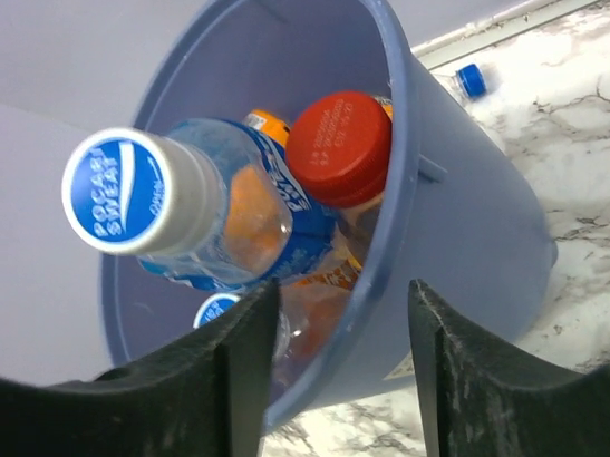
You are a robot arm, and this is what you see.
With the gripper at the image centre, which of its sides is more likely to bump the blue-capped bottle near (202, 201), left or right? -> left
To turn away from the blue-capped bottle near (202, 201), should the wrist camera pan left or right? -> right
